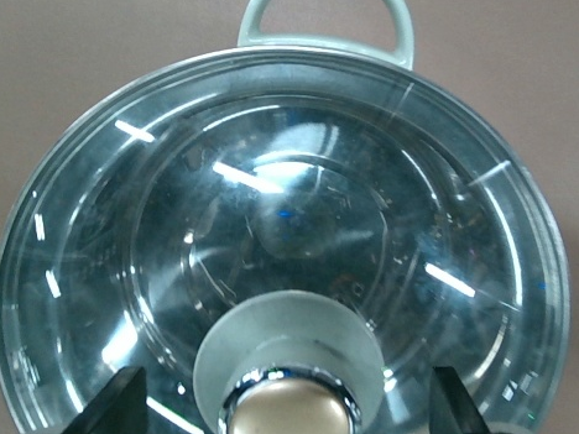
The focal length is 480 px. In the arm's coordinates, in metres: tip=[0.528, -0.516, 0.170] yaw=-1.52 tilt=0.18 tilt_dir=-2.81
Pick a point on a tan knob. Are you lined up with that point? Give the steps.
Tan knob: at (288, 422)
Spot straight below the gripper: (289, 376)
Gap right in the picture ≈ 0.000 m
Gap up in the picture ≈ -0.002 m
Picture right, in the arm's axes = (cos(yaw), sin(yaw)) = (cos(-1.52), sin(-1.52)) = (0.051, -0.999)
Picture up, in the arm's axes = (-sin(yaw), cos(yaw)) = (0.999, 0.051)
Move = gap right * picture right + gap up * picture up = 0.000 * (0.051, -0.999) + (-0.002) * (0.999, 0.051) = (-0.002, 0.000) m
Goal = tip + move = (0.528, -0.516) + (-0.002, 0.000) = (0.526, -0.516) m
Length of the move = sqrt((-0.002)^2 + 0.000^2) = 0.002 m
Lined up (within 0.02 m)? 0.002 < 0.02, so yes
